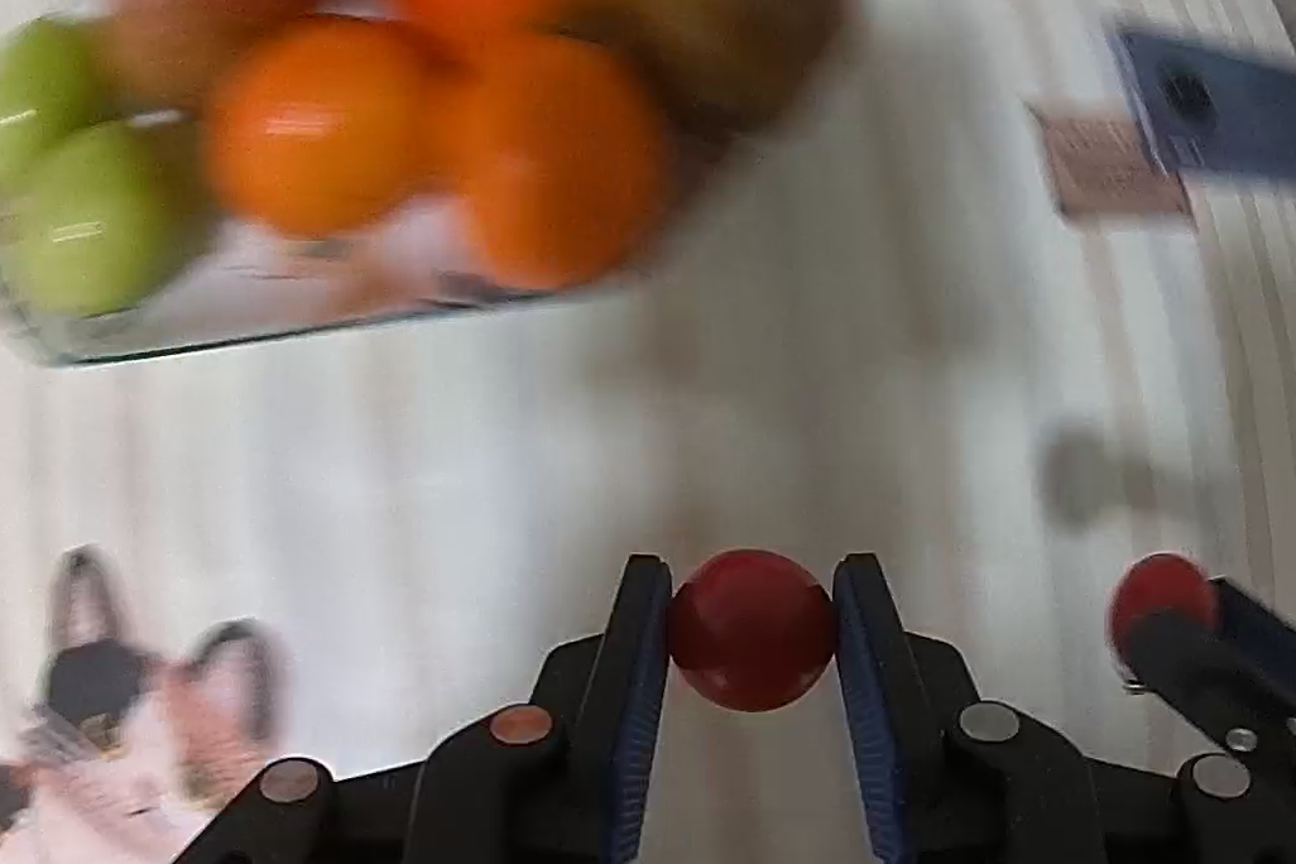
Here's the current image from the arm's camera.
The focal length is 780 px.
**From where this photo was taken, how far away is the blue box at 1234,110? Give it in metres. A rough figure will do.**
The range from the camera to the blue box at 1234,110 is 0.31 m.

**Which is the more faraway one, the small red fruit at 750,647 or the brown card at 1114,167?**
Measured from the camera, the farther of the small red fruit at 750,647 and the brown card at 1114,167 is the brown card.

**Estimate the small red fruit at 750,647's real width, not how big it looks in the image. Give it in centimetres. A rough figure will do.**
A grasp on the small red fruit at 750,647 requires a jaw opening of about 3 cm.

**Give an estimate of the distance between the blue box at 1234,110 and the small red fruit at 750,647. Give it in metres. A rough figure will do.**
The vector from the blue box at 1234,110 to the small red fruit at 750,647 has a length of 0.35 m.

